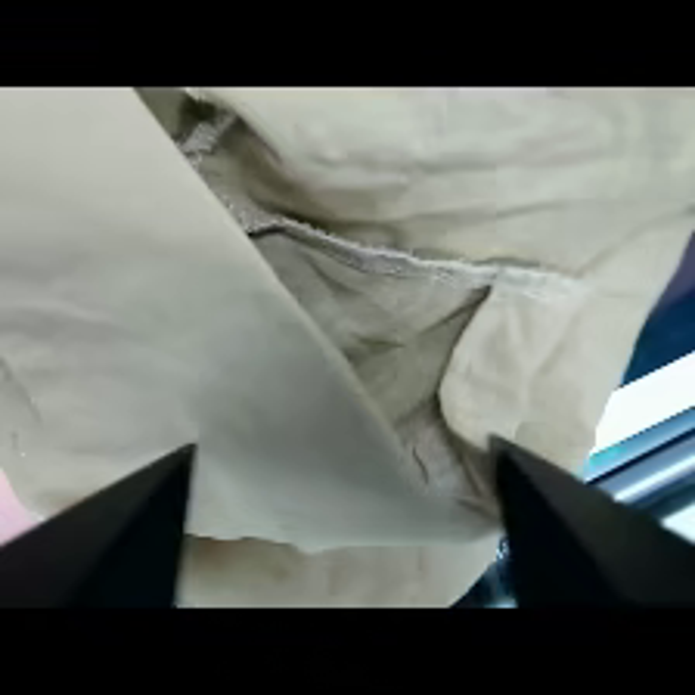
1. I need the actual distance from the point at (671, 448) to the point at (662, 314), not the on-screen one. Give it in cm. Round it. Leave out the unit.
4
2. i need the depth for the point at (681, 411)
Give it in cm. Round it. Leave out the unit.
22
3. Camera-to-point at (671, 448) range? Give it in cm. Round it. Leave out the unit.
22
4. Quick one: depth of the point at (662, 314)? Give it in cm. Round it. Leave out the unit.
20
